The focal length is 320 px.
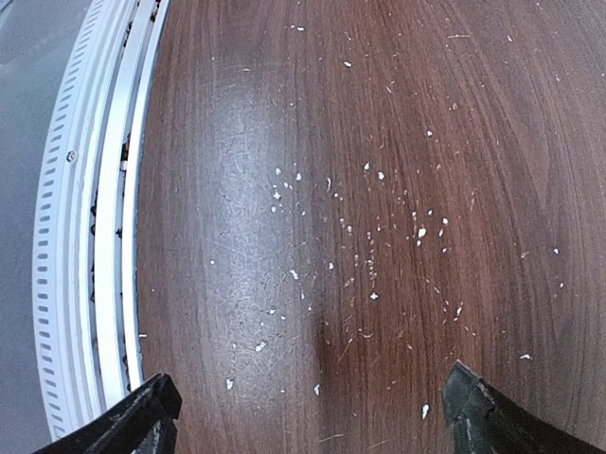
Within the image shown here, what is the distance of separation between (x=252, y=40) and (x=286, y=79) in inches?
2.03

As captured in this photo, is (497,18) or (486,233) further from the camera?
(497,18)

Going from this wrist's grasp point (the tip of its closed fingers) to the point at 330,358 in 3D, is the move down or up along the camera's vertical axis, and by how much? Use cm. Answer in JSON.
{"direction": "down", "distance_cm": 2.0}

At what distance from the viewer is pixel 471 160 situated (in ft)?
0.569

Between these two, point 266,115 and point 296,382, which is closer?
point 296,382

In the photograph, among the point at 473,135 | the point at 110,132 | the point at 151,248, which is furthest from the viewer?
the point at 110,132

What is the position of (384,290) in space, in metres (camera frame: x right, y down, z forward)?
(0.042, 0.036, 0.170)

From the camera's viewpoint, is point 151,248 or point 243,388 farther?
point 151,248

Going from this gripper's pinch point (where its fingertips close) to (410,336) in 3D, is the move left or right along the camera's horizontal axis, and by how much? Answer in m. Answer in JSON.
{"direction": "right", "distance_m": 0.055}

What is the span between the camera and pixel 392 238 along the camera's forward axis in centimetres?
17.4

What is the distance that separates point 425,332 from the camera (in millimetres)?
162

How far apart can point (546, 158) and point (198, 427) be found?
28.5cm

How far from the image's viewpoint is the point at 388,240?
0.571ft

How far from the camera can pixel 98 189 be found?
0.698 feet

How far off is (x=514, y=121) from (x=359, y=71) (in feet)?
0.356

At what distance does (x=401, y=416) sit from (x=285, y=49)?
250mm

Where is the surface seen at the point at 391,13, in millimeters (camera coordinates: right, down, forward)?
(63, -158, 199)

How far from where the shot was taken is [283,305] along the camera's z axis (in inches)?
6.97

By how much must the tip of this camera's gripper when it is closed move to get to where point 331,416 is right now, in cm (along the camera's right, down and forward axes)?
(1.2, 5.5, 6.9)

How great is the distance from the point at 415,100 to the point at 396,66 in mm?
29

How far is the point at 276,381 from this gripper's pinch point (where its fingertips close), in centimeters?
8.8

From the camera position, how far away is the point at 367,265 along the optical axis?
17.4cm

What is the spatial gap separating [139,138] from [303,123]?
0.414 ft

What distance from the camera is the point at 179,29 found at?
23.0 cm

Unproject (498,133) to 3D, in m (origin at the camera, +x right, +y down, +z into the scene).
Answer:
(0.120, -0.058, 0.173)

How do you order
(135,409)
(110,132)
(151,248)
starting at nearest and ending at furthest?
(135,409)
(151,248)
(110,132)

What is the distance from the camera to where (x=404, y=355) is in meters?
0.162
